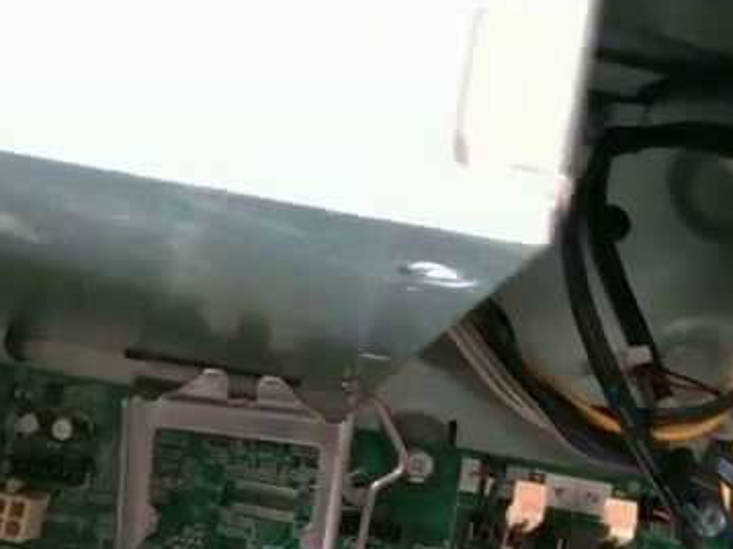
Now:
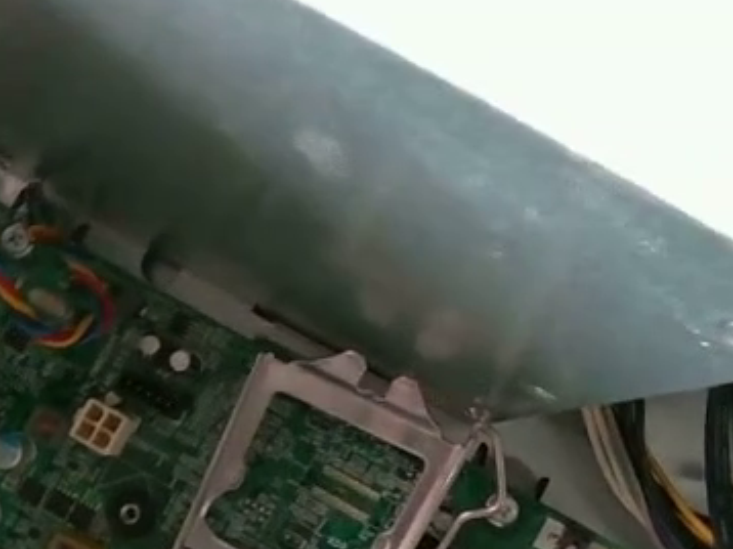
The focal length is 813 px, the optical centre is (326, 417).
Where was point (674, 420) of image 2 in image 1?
[551, 329]
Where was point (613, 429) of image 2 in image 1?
[491, 356]
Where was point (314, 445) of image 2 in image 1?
[221, 464]
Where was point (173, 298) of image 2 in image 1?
[41, 370]
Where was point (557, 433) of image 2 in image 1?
[449, 375]
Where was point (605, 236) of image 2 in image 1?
[253, 230]
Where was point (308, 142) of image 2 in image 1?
out of view
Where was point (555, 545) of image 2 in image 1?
[477, 482]
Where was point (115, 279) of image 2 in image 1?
out of view
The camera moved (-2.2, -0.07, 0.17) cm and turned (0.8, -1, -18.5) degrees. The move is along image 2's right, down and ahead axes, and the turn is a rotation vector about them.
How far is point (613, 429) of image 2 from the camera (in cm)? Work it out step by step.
In image 1: (491, 356)
Lens distortion: small
Without the rotation = (491, 356) rotated by (-0.8, 1, 18.5) degrees = (515, 425)
Shift in x = 515 - 613 = -98 px
Pixels from centre = 515 - 326 = 189 px
Depth = (focal length · move right - pixels from centre · move ahead) / shift = (813 · (-2.2) - 189 · 0.17) / (-98) = (-1788.6 - 32.13) / (-98) = -1820.73 / (-98) = 18.6 cm
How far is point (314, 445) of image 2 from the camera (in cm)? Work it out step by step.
In image 1: (221, 464)
Lens distortion: small
Without the rotation = (221, 464) rotated by (-0.8, 1, 18.5) degrees = (224, 442)
Shift in x = 224 - 314 = -90 px
Pixels from centre = 224 - 326 = -102 px
Depth = (focal length · move right - pixels from centre · move ahead) / shift = (813 · (-2.2) - (-102) · 0.17) / (-90) = (-1788.6 - (-17.34)) / (-90) = -1771.26 / (-90) = 19.7 cm
